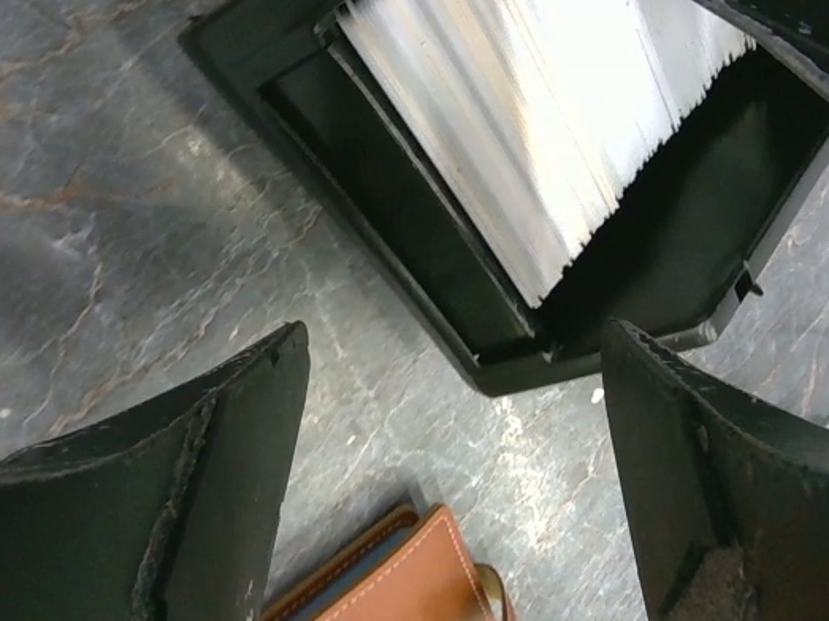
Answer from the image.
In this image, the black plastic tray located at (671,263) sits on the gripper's right.
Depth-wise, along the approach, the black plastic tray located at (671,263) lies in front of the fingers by 2cm.
